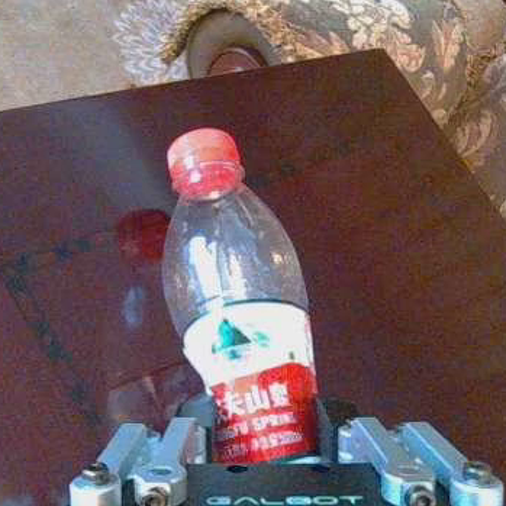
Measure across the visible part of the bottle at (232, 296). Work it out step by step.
Actual size ≈ 5.2 cm
Opposite edges: (170, 312), (301, 279)
Size in the image = sqrt((301 - 170)^2 + (312 - 279)^2) = 135 px
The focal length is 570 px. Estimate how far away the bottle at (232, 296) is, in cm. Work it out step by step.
Distance from the camera = focal length * actual size / size in the image = 570 * 5.2 / 135 = 22.0 cm
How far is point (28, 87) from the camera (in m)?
1.29
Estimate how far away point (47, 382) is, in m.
0.22
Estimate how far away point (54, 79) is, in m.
1.35
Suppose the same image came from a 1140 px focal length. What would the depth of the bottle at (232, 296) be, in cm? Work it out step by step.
Distance from the camera = focal length * actual size / size in the image = 1140 * 5.2 / 135 = 43.9 cm
